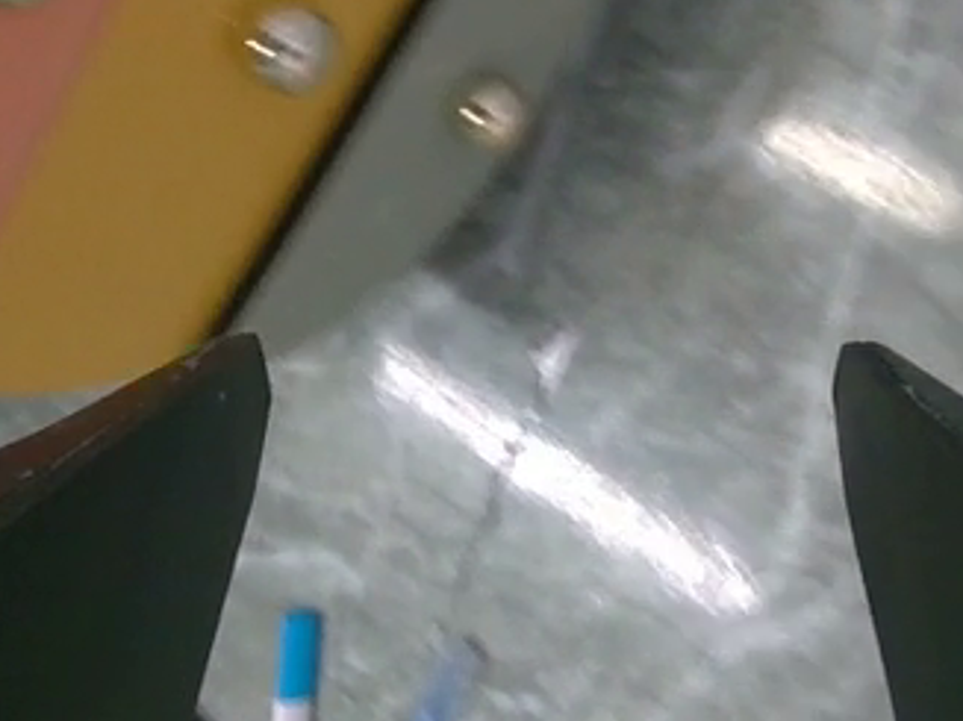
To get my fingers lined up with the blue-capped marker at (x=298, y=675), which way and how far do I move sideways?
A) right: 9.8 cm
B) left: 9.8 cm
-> B
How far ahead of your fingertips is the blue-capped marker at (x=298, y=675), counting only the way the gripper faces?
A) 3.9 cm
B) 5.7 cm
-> B
